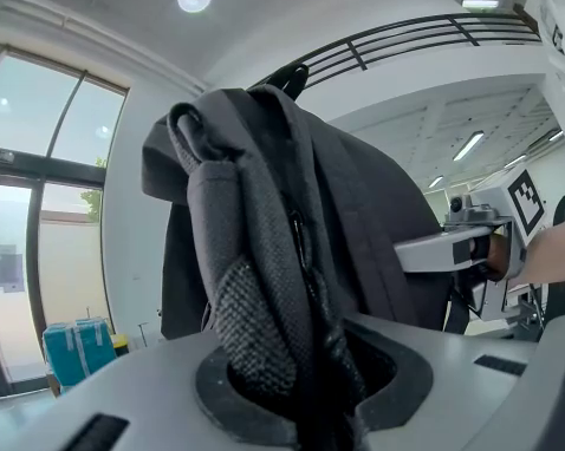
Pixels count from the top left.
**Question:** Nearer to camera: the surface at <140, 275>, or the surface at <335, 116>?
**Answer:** the surface at <335, 116>

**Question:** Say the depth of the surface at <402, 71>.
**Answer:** approx. 3.8 feet

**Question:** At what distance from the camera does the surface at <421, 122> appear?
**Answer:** approx. 5.9 feet

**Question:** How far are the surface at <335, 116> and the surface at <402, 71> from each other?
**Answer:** approx. 2.8 feet

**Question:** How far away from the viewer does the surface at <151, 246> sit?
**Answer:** approx. 7.3 feet

